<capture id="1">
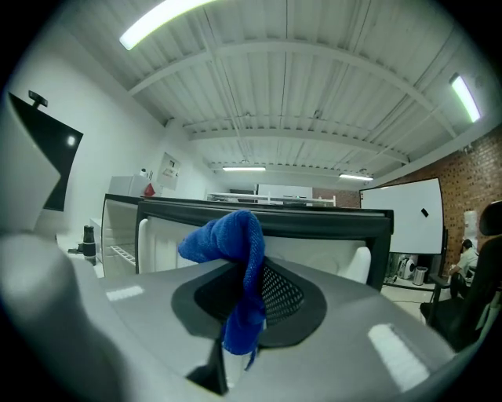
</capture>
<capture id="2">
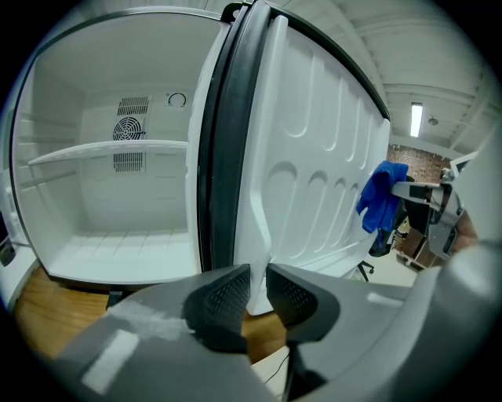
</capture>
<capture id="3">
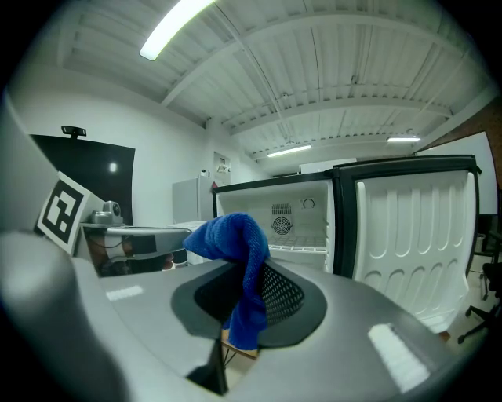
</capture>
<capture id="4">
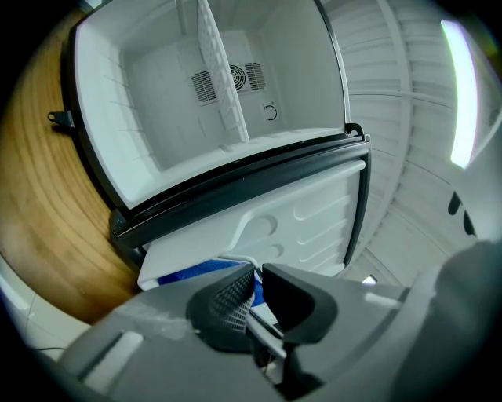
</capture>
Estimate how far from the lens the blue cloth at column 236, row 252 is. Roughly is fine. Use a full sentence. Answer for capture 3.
The depth at the blue cloth at column 236, row 252 is 0.1 m.
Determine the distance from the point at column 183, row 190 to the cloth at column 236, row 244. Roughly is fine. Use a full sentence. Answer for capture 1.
The actual distance between the point at column 183, row 190 and the cloth at column 236, row 244 is close to 2.8 m.
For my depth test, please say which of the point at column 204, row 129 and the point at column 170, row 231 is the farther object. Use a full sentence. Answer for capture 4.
Between the point at column 204, row 129 and the point at column 170, row 231, the more distant from the lens is the point at column 204, row 129.
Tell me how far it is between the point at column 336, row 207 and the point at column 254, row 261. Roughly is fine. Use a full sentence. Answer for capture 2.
The vector from the point at column 336, row 207 to the point at column 254, row 261 has a length of 0.2 m.
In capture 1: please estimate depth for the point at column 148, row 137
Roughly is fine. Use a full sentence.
The distance from the camera to the point at column 148, row 137 is 1.5 m.
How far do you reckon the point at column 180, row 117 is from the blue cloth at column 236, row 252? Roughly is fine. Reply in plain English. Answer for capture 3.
Straight-line distance, the point at column 180, row 117 to the blue cloth at column 236, row 252: 2.4 m.
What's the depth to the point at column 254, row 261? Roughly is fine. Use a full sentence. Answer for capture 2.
The point at column 254, row 261 appears at a camera distance of 0.1 m.
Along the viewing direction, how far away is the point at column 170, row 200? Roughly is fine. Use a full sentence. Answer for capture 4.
The depth at the point at column 170, row 200 is 0.1 m.
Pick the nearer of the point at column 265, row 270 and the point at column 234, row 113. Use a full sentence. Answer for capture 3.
Comparing how far the point at column 265, row 270 and the point at column 234, row 113 are from the camera, the nearer is the point at column 265, row 270.
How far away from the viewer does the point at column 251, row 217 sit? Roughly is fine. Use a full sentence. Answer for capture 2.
From where the picture was taken, the point at column 251, row 217 is about 0.1 m away.
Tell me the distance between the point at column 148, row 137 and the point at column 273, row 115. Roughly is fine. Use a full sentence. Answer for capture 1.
The actual distance between the point at column 148, row 137 and the point at column 273, row 115 is close to 2.2 m.
